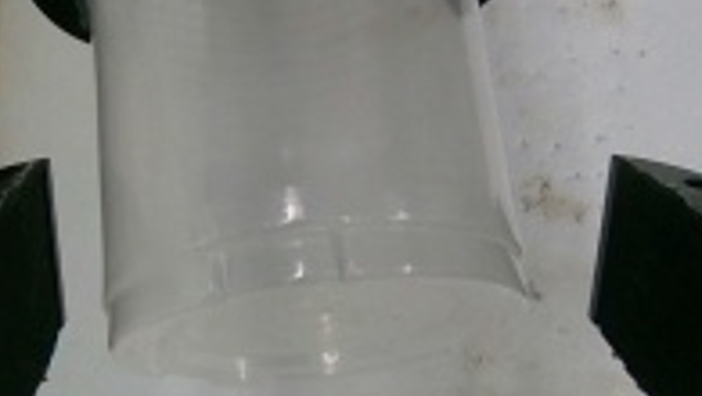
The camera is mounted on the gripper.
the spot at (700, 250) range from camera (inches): 3.6
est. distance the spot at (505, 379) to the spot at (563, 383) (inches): 0.7
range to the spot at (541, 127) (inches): 10.5
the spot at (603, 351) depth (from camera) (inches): 9.8
